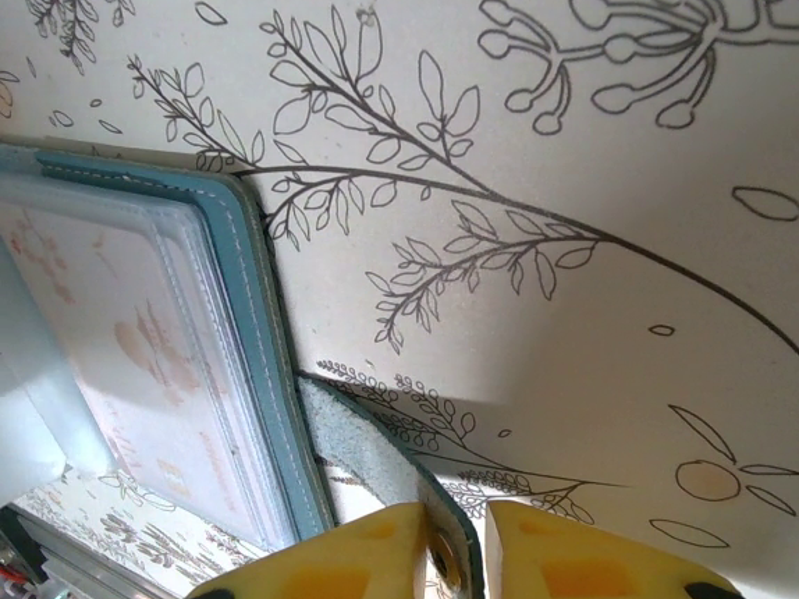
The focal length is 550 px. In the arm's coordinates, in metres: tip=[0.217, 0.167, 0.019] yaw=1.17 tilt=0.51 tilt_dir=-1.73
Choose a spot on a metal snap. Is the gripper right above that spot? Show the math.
Metal snap: pixel (443, 550)
Spot straight below the gripper: (456, 525)
Error right in the image ~ -0.001 m
Error up in the image ~ -0.005 m
Image right, in the arm's axes = (cos(yaw), sin(yaw)) = (cos(1.17), sin(1.17)) = (0.390, 0.921)
Image up, in the arm's axes = (-sin(yaw), cos(yaw)) = (-0.921, 0.390)
Move = error right * image right + error up * image up = -0.001 * (0.390, 0.921) + (-0.005) * (-0.921, 0.390) = (0.004, -0.003) m
Target = tip + move = (0.217, 0.167) + (0.004, -0.003) = (0.221, 0.164) m
Length of the move = sqrt(0.004**2 + (-0.003)**2) = 0.005 m
Lined up (within 0.02 m)? 0.005 < 0.02, so yes
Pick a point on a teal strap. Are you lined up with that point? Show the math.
Teal strap: pixel (370, 446)
Spot straight below the gripper: (456, 525)
Error right in the image ~ -0.022 m
Error up in the image ~ 0.001 m
Image right, in the arm's axes = (cos(yaw), sin(yaw)) = (cos(1.17), sin(1.17)) = (0.390, 0.921)
Image up, in the arm's axes = (-sin(yaw), cos(yaw)) = (-0.921, 0.390)
Move = error right * image right + error up * image up = -0.022 * (0.390, 0.921) + 0.001 * (-0.921, 0.390) = (-0.010, -0.020) m
Target = tip + move = (0.217, 0.167) + (-0.010, -0.020) = (0.207, 0.147) m
Length of the move = sqrt((-0.010)**2 + (-0.020)**2) = 0.022 m
Lined up (within 0.02 m)? 0.022 >= 0.02, so no
